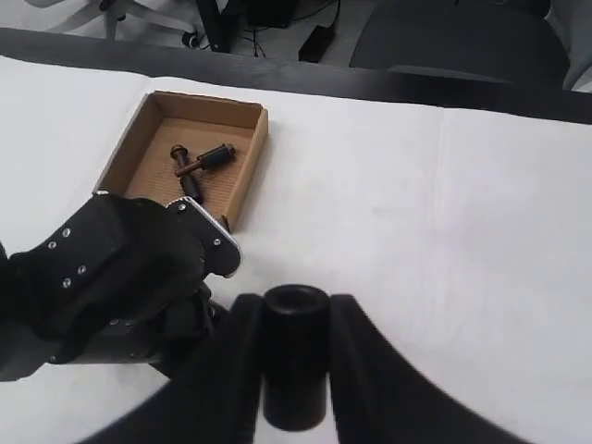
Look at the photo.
Prompt: How far does the camera sit from the black cylindrical sleeve at column 296, row 365?
Response: 107 mm

Prompt: Range to the spot at column 104, row 420?
Response: 409 mm

Prompt: Which is nearest the camera out of the spot at column 479, row 310 and the spot at column 146, row 279?
Response: the spot at column 146, row 279

Prompt: How far into the scene is the spot at column 66, row 242, counting from the camera?
Response: 229 mm

